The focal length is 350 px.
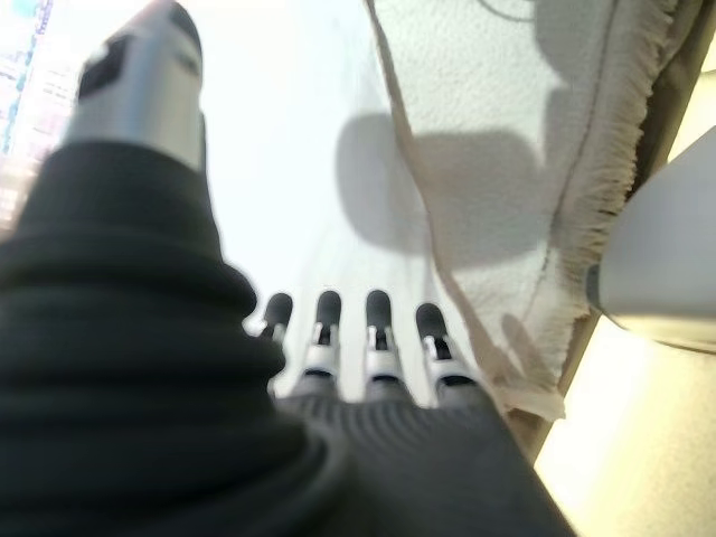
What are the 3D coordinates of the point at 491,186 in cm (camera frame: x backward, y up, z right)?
(-33.4, 5.5, 15.1)

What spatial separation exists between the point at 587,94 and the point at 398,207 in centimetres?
21.0

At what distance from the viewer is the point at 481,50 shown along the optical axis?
0.35m

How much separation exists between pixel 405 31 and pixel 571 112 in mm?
187

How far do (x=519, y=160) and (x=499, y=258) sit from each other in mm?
96

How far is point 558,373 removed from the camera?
0.37 m

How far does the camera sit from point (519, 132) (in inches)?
13.32

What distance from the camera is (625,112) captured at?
32.9 cm

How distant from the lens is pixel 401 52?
0.38m

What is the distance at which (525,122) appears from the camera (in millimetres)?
339

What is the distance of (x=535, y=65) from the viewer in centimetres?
34.2

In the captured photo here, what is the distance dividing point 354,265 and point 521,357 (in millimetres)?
192

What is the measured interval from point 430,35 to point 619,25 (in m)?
0.17

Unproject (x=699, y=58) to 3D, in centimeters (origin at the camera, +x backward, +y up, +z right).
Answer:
(-33.0, 17.3, 34.5)

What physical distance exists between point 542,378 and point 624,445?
175 mm

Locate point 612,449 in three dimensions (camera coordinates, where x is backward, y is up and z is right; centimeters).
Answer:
(-42.0, -24.7, 33.4)

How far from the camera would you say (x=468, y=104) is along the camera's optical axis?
35.0 cm

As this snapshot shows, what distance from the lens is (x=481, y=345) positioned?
0.34 meters
